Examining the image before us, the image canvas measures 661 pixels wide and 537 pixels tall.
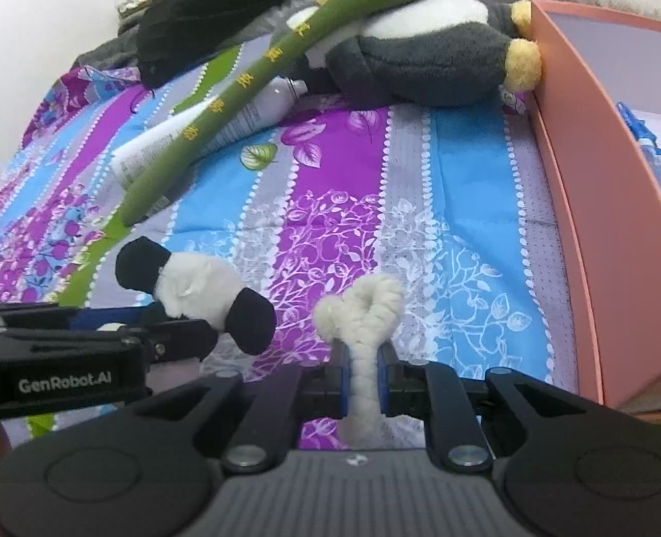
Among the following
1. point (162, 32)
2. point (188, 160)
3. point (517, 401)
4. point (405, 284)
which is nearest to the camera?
point (517, 401)

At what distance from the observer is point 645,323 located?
11.1 cm

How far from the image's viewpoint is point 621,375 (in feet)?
0.420

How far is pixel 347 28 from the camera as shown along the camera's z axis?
0.330 meters

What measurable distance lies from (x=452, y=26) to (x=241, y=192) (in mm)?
249

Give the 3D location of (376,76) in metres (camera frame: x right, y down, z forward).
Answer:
(0.042, -0.188, 0.335)

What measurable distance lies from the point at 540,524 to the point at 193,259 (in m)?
0.204

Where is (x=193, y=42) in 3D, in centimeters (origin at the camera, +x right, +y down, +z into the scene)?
(-24.1, -38.0, 53.1)

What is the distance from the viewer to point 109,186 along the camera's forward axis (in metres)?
0.410

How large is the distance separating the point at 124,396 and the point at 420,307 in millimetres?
177

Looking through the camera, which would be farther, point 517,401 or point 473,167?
point 473,167

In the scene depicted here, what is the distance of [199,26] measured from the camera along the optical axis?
1.674 ft

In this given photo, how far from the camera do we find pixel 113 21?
4.447 feet

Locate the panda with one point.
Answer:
(195, 290)

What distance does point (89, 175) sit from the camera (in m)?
0.448

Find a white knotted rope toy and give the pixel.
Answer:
[364,312]

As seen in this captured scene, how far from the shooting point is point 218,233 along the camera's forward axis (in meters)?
0.319

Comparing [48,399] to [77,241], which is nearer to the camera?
[48,399]

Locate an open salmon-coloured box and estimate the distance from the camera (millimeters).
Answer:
(602, 186), 160 millimeters

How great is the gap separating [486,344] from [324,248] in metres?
0.136
